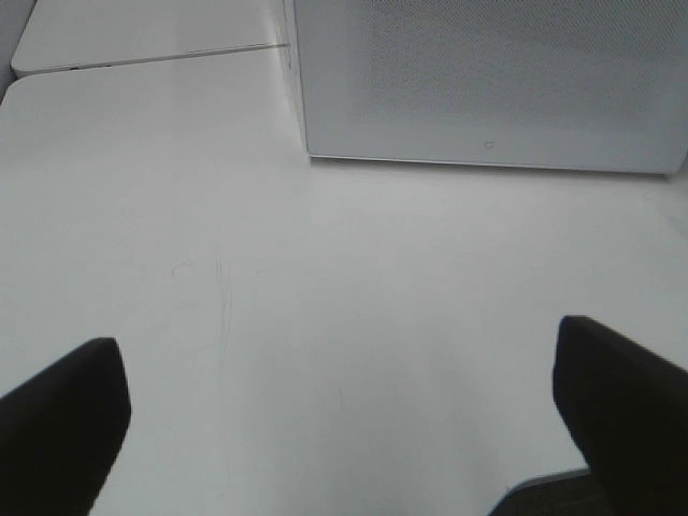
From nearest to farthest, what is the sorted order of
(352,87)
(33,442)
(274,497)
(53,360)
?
(33,442)
(274,497)
(53,360)
(352,87)

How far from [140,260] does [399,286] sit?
0.745 ft

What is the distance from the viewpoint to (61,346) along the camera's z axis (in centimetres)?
41.2

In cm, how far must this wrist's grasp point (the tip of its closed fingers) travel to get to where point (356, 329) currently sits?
29.8

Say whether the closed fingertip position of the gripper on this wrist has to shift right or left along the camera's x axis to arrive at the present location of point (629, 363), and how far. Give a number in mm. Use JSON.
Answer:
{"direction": "right", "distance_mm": 51}

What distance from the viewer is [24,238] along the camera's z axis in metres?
0.49

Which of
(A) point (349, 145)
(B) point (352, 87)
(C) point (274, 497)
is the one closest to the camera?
(C) point (274, 497)

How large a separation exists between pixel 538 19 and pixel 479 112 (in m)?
0.09

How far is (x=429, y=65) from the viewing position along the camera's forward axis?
439 mm

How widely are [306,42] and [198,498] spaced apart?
1.123 ft

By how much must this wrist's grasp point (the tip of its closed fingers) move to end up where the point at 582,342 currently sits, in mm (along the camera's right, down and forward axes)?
(49, -10, -12)

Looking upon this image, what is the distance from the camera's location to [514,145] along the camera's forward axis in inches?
19.56

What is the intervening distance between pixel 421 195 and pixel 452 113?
8.1 cm

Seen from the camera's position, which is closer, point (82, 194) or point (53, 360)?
point (53, 360)

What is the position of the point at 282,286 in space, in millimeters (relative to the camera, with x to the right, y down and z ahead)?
(-50, 44, 444)

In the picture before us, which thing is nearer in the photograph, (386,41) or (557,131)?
(386,41)

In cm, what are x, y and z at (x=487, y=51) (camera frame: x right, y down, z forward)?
(11.6, -14.6, 42.6)

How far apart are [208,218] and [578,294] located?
0.33m

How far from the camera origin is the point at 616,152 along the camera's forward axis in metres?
0.49

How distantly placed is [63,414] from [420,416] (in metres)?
0.31

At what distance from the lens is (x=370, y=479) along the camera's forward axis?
0.34 meters

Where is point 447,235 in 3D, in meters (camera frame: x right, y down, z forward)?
(0.095, 0.001, 0.475)

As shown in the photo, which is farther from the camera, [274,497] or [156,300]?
[156,300]

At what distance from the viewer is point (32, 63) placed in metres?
0.69

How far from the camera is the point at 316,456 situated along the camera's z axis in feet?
1.16

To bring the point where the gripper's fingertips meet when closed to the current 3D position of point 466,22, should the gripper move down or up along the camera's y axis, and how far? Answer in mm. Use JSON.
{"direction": "up", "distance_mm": 194}

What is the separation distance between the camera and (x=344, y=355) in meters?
0.40
